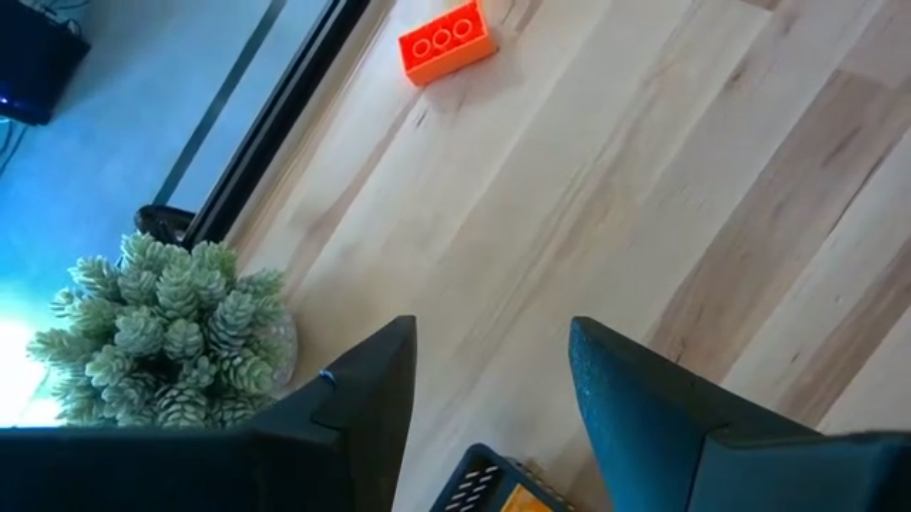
Q: In the left-right direction, how far is the red block at (x=444, y=40) from the fingers? Use a full sentence.
A: The lateral shift required before the jaws line up with the red block at (x=444, y=40) is 0.021 m to the left.
Q: How far forward is the red block at (x=444, y=40), measured from the fingertips along where the gripper points? Use a full sentence.
A: The gripper's remaining advance to be level with the red block at (x=444, y=40) is 0.267 m.
Q: Quick one: in the hand's frame, is the red block at (x=444, y=40) up or down from the tool line, and how far? Use a full sentence.
A: In the gripper's frame, the red block at (x=444, y=40) sits relative to its pointing line, up or down, at 0.091 m up.
